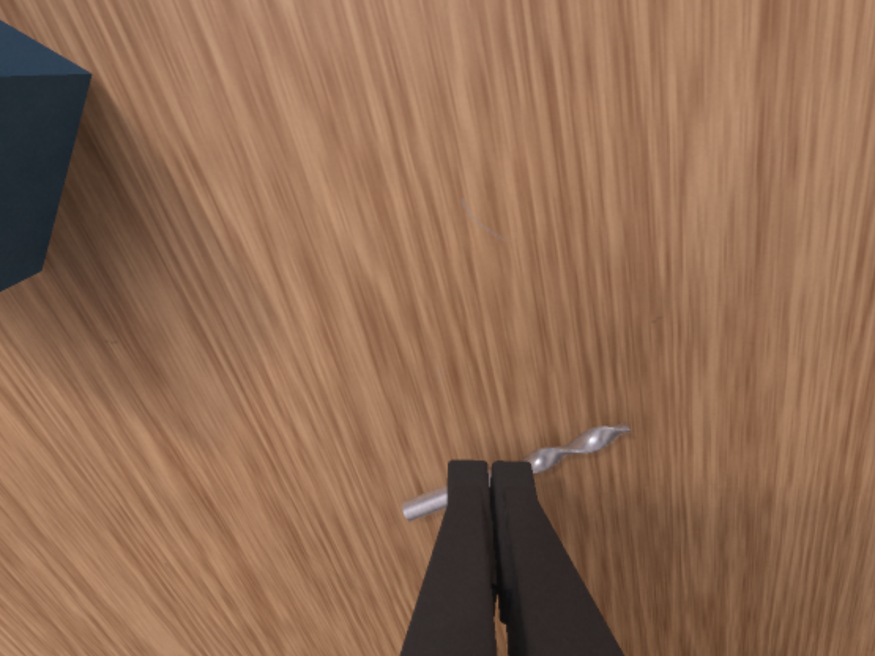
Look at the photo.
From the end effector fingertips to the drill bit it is 1 in.
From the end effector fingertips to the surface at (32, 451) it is 5 in.
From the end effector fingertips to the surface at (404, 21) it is 4 in.
